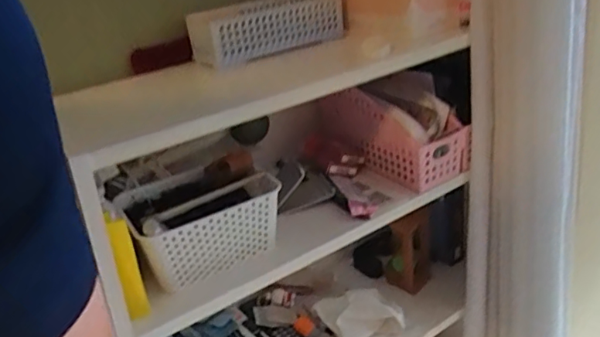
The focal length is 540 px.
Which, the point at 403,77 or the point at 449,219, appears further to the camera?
the point at 449,219

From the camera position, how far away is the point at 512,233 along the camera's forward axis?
1.032m

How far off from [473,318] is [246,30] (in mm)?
795

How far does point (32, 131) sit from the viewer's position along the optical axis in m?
0.230

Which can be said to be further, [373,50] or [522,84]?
[522,84]

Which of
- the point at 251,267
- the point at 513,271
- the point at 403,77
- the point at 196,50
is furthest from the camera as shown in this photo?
the point at 513,271

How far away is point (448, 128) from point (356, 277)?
41.7cm

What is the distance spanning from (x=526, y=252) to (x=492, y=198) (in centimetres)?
12.1

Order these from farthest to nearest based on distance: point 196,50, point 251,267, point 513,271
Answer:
point 513,271 → point 196,50 → point 251,267

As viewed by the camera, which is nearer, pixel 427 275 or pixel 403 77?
pixel 403 77

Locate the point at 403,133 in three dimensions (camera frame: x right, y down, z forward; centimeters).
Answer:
(16.0, -5.4, 82.9)

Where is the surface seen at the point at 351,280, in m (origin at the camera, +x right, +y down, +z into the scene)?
(0.106, 0.231, 1.112)

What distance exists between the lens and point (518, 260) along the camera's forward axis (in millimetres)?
1050

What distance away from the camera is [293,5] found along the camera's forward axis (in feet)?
2.743

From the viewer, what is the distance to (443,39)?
77.2 cm

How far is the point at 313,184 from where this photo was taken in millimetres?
908

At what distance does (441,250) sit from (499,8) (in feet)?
1.689

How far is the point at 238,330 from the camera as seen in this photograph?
927 millimetres

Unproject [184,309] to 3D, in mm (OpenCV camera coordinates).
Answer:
(-149, 181, 692)

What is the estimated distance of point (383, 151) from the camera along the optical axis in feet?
2.903

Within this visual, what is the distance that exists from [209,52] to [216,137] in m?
0.141

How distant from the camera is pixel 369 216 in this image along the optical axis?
31.11 inches

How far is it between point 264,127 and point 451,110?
0.306 metres
